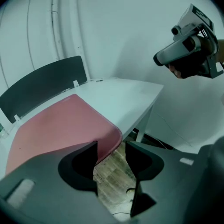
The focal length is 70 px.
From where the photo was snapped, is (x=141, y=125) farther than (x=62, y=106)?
Yes

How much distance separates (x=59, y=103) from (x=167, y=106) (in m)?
0.711

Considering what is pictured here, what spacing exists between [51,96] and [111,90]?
48.8 cm

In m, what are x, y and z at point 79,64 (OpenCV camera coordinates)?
(-0.272, -0.399, 0.447)

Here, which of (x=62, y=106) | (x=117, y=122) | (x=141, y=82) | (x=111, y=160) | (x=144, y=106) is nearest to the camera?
(x=117, y=122)

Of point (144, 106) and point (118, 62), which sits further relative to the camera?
point (118, 62)

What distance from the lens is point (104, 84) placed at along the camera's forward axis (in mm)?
438

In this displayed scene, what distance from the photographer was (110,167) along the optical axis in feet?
2.114

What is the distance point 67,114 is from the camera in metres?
0.209

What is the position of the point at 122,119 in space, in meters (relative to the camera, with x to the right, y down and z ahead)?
(0.028, 0.019, 0.168)

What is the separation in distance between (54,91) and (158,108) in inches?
32.95

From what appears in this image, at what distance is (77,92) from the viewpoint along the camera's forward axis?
15.62 inches

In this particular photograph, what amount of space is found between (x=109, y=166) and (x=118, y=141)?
0.794 m

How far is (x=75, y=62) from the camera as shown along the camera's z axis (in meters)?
0.414

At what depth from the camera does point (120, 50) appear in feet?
1.350

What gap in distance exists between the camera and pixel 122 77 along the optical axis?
0.543 meters

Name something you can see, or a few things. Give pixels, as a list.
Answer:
- dark partition panel (40, 89)

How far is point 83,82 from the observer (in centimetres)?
54.5
